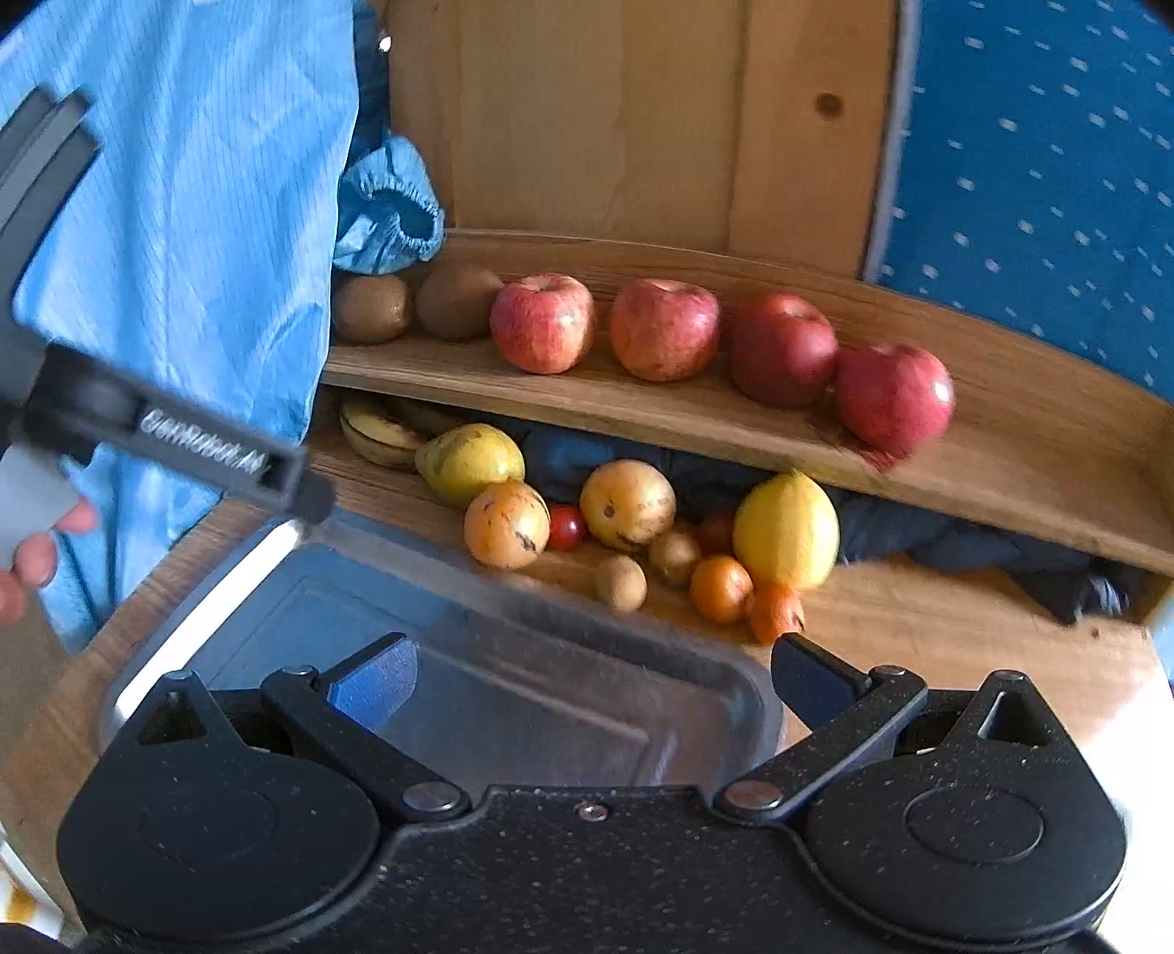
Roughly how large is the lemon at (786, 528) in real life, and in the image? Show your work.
Actual size ≈ 5.7 cm
Edge pixels: (786, 474), (786, 586)
Apparent size = 586 − 474 = 112 px
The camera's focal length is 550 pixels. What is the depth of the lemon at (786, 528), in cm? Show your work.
Distance = focal length × actual size ÷ apparent size = 550 × 5.7 ÷ 112 = 28.0 cm
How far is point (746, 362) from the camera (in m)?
0.294
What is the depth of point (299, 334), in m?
0.313
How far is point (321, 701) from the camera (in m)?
0.074
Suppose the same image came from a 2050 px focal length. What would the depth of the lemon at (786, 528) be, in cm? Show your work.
Distance = focal length × actual size ÷ apparent size = 2050 × 5.7 ÷ 112 = 104.3 cm
